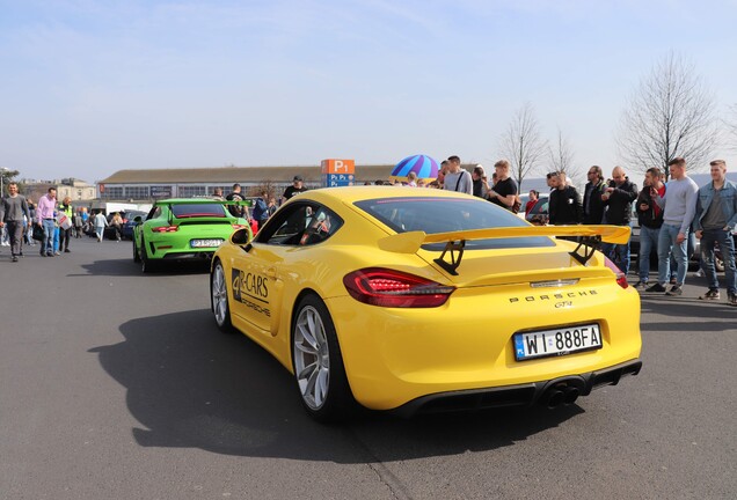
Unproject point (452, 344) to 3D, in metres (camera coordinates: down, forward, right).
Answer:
(0.46, 3.02, 0.41)

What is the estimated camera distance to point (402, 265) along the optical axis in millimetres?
3230

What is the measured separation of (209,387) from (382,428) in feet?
4.79

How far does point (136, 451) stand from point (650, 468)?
2.58 metres

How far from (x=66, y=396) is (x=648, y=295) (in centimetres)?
746

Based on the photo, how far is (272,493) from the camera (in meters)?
2.77

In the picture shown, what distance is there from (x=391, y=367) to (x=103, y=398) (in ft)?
7.20

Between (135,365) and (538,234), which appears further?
(135,365)

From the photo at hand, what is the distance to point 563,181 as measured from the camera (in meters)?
9.64

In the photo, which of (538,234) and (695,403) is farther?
(695,403)

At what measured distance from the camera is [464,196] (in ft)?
15.3

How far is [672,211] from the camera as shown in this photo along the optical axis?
339 inches

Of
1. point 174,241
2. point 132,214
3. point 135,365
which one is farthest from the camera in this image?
point 132,214

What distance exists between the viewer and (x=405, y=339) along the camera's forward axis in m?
3.02

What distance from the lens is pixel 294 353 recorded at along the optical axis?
392 centimetres

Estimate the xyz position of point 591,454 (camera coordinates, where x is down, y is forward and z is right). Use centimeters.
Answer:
(104, 316, 113)

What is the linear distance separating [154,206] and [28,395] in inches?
332

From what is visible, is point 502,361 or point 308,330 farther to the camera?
point 308,330

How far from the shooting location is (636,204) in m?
9.62

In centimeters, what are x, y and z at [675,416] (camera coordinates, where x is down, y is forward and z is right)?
(100, 374, 184)

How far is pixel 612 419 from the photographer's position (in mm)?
3662

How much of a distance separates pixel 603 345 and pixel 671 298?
19.3 feet

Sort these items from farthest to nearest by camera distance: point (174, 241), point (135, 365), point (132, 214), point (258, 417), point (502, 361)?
point (132, 214) > point (174, 241) > point (135, 365) > point (258, 417) > point (502, 361)
